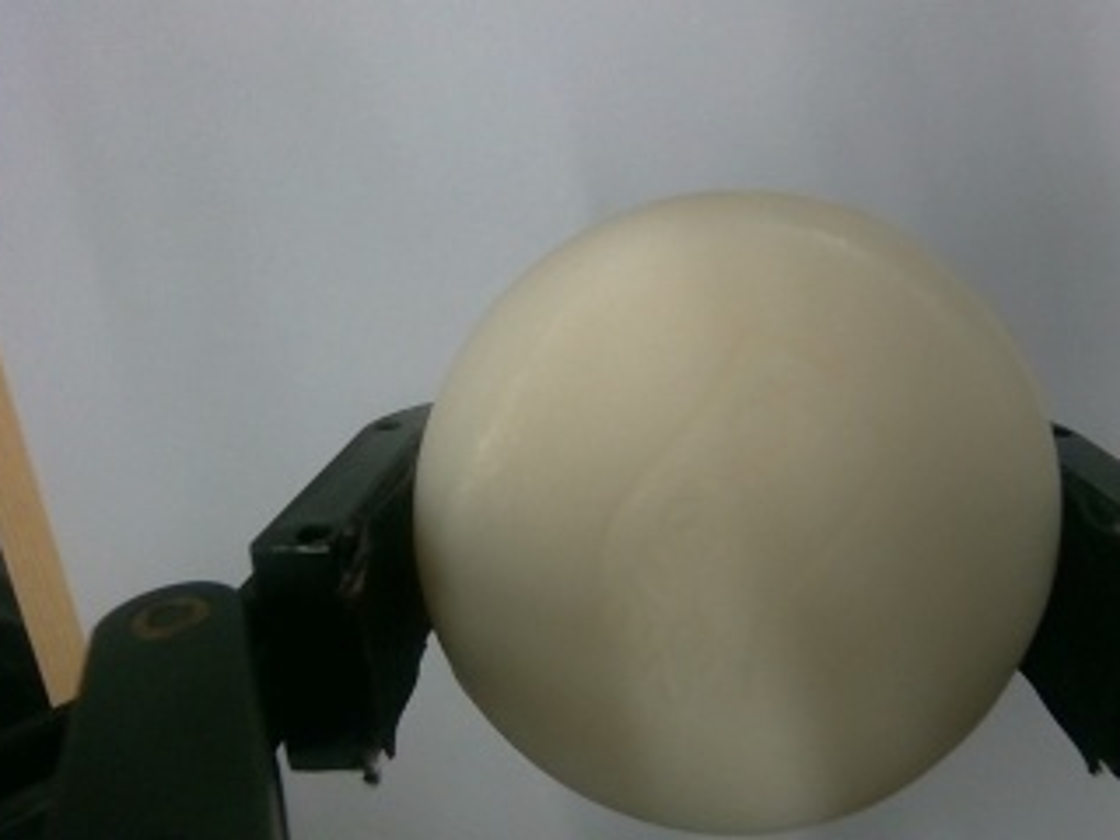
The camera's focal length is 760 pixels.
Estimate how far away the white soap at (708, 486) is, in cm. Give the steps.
Actual size ~ 5.7 cm
Edges: (511, 289), (959, 737)
Size in the image = sqrt((959 - 511)**2 + (737 - 289)**2) = 634 px
Depth = focal length * actual size / size in the image = 760 * 5.7 / 634 = 6.8 cm
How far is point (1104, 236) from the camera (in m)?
0.176
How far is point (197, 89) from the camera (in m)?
0.178
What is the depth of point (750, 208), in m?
0.070
